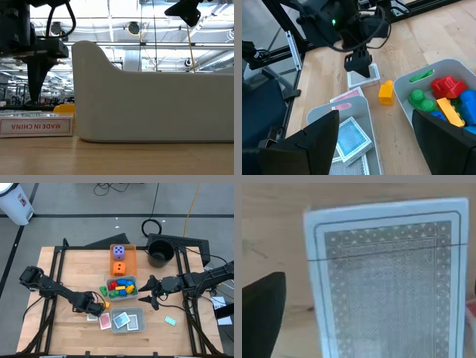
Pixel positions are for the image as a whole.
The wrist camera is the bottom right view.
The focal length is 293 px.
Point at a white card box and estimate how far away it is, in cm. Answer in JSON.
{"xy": [388, 288], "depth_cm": 12.9}
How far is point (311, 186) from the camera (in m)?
0.132
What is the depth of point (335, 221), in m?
0.118
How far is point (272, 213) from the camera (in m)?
0.135
